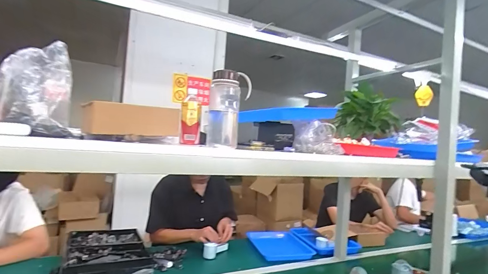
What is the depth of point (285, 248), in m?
1.453
